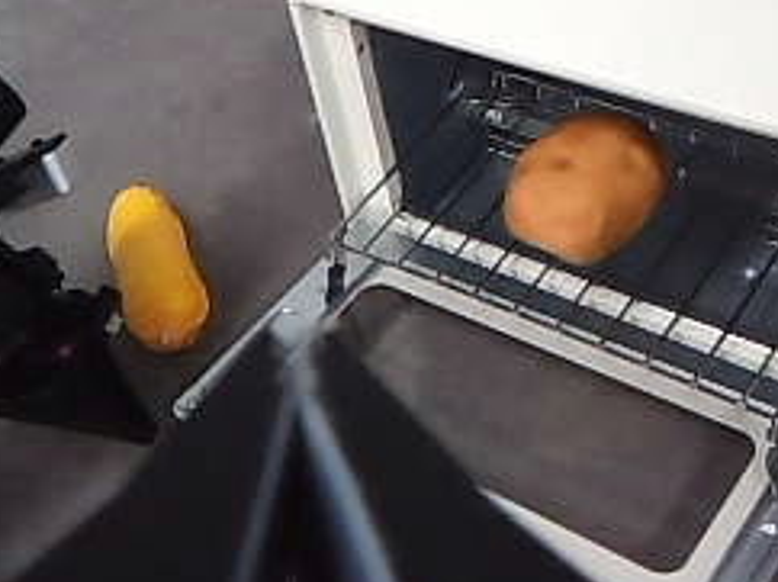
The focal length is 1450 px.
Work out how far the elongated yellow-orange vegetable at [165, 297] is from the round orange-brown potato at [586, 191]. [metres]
Roughly 0.262 metres.
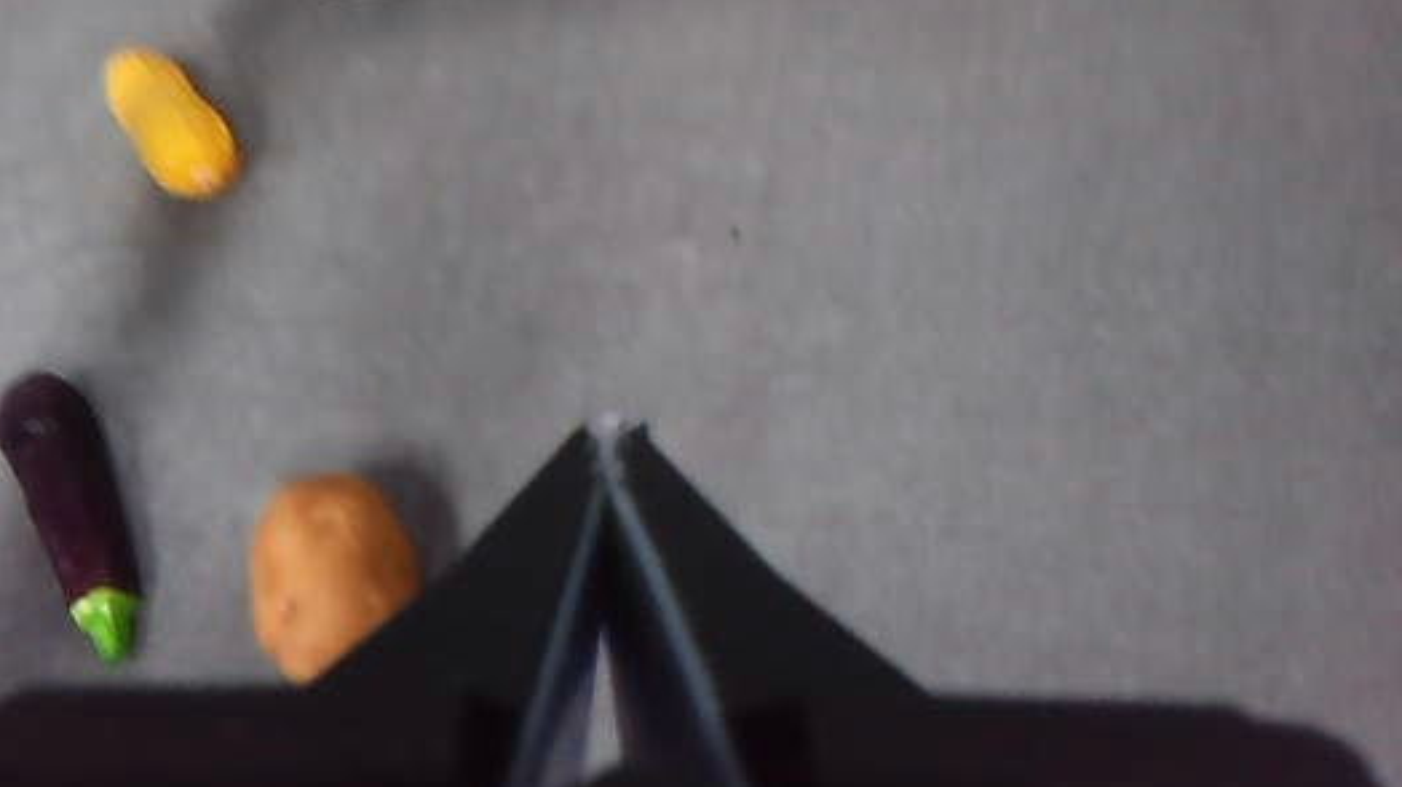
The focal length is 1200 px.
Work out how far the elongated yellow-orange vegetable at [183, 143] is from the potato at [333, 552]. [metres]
Roughly 0.276 metres.
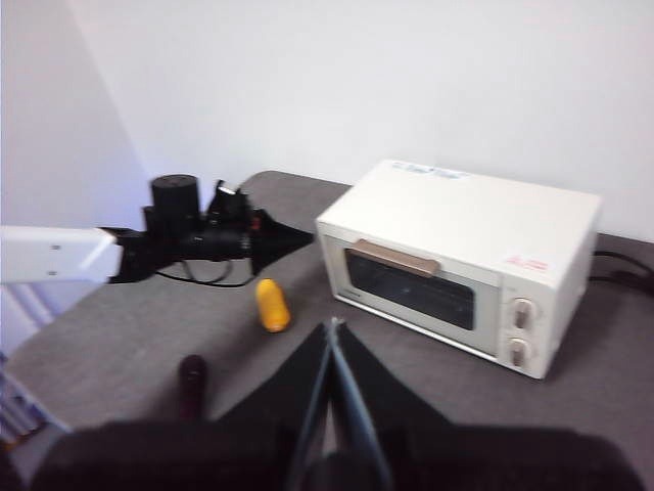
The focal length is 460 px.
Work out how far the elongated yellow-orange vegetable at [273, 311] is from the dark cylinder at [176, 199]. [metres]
Roughly 0.284 metres.
